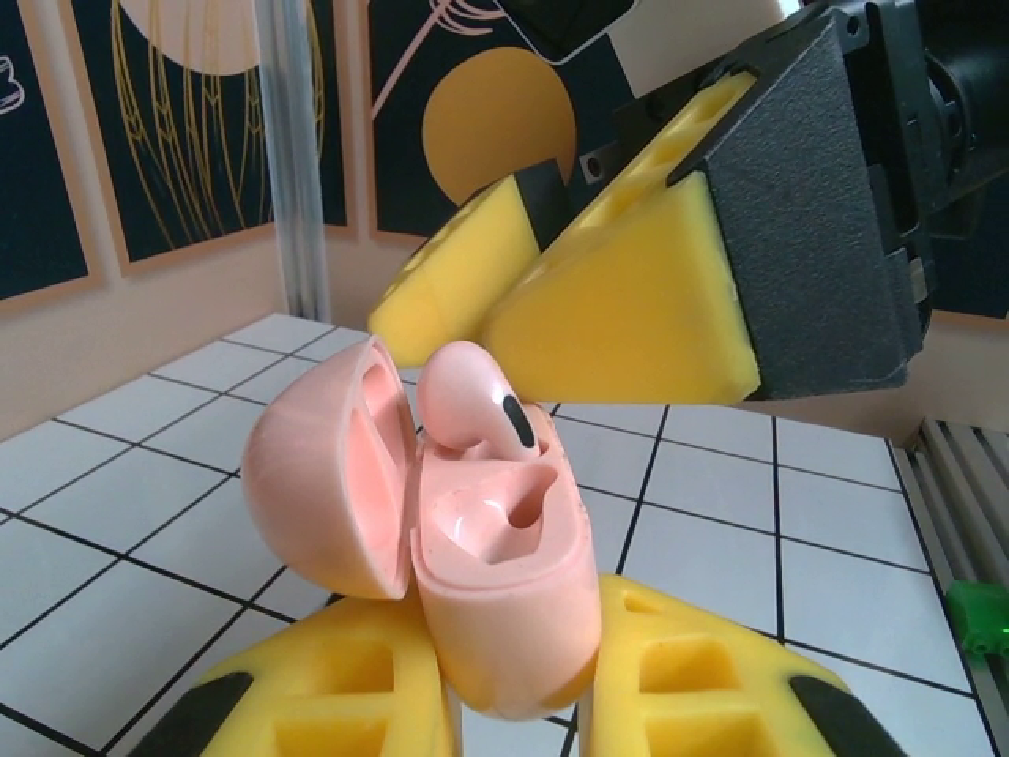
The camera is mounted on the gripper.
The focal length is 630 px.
How wide should I open the fingers to get around the pale pink earbud at (467, 402) (mm)? Format: JSON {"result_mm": 13}
ok so the lid at (331, 450) and the pale pink earbud at (467, 402), which one is further away from the camera in this shot
Format: JSON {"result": "pale pink earbud"}
What depth does the camera see the pink charging case at (344, 495) at (mm)? Format: JSON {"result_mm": 61}
